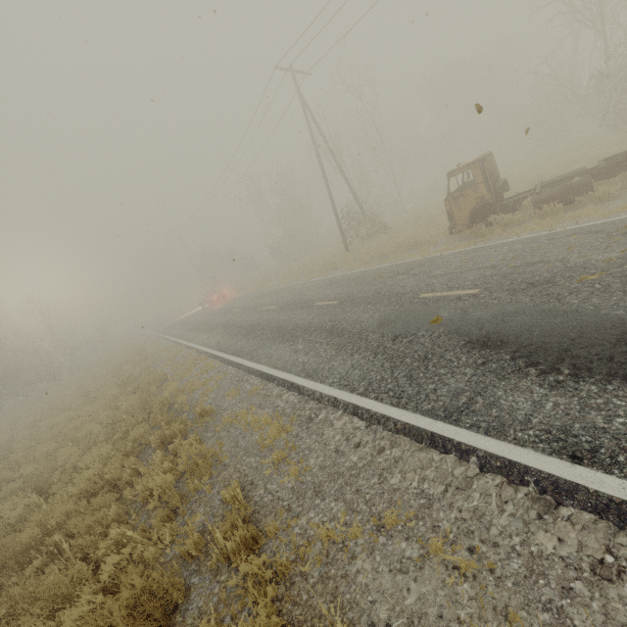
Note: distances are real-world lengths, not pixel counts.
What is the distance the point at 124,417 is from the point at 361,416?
8.22 meters

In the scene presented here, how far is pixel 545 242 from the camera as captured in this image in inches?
300

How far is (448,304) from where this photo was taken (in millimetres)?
6723

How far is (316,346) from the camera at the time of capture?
809cm

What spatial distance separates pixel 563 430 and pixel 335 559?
103 inches

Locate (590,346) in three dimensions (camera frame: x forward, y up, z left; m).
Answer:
(3.86, -0.40, -3.41)

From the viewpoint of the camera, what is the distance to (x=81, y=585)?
423 centimetres

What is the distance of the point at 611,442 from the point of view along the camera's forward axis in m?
2.80

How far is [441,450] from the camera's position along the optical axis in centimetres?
370

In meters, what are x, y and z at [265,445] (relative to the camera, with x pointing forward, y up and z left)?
(5.43, -2.28, 0.82)

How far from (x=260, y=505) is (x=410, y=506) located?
82.3 inches

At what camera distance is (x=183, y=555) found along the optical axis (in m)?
3.90

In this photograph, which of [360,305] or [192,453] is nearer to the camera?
[192,453]

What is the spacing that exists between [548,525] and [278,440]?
12.7 ft

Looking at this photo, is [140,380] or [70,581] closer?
[70,581]

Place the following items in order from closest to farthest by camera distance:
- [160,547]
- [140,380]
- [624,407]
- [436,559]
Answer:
[436,559]
[624,407]
[160,547]
[140,380]

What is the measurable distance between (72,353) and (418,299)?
33857 millimetres

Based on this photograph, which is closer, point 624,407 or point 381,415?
point 624,407

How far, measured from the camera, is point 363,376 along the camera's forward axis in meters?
5.74

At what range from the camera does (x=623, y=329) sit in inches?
151

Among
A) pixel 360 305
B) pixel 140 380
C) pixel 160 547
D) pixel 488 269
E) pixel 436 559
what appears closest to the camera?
pixel 436 559

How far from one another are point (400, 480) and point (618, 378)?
2561 millimetres

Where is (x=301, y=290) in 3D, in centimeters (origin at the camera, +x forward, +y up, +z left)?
(1634, 120, 64)
